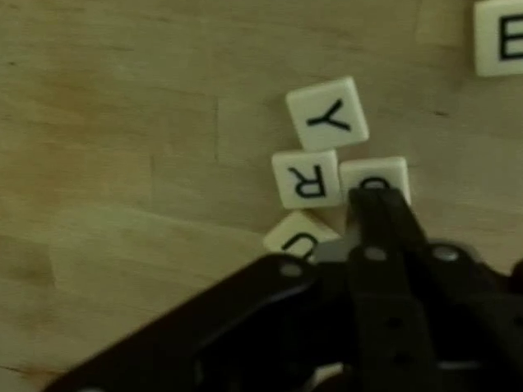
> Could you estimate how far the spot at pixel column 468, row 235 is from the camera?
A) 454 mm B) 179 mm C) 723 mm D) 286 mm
B)
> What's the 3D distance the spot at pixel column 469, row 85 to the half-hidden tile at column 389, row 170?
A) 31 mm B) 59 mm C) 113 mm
A)
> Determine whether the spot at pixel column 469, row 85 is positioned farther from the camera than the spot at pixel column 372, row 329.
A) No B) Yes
B)
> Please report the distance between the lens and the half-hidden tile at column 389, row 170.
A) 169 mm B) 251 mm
A)
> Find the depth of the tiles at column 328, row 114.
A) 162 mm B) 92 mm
A)
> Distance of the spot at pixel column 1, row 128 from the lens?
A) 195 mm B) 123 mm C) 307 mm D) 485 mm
A)
